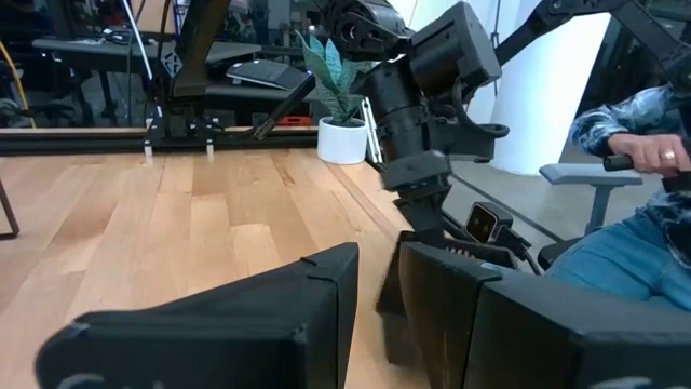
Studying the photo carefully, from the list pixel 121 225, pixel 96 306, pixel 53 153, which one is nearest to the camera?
pixel 96 306

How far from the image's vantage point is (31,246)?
1.209ft

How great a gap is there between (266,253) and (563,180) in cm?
95.4

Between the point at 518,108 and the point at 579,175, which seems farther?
the point at 518,108

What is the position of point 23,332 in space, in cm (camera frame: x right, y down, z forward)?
(-25.5, 10.5, 27.1)

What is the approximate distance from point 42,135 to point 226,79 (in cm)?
50.2

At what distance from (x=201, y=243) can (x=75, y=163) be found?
1.137ft

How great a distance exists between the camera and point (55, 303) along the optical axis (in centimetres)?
30.1

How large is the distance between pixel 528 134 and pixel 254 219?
2903 mm

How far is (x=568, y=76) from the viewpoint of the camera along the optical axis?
258.0 cm

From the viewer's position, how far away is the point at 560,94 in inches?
103.89

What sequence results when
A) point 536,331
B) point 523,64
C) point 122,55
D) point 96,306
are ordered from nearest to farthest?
point 536,331 → point 96,306 → point 122,55 → point 523,64

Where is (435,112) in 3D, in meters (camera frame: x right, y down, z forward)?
(0.087, -0.086, 0.351)

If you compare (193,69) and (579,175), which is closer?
(193,69)

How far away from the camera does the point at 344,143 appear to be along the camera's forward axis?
693 mm

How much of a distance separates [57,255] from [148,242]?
83mm

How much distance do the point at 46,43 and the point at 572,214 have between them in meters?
2.93

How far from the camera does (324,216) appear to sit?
19.67 inches

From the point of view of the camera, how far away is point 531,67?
8.697ft

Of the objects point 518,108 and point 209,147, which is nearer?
point 209,147

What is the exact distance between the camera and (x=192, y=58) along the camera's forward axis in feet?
1.94

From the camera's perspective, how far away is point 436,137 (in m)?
0.35

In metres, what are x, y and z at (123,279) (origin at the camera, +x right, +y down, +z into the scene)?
(-0.220, 0.079, 0.339)
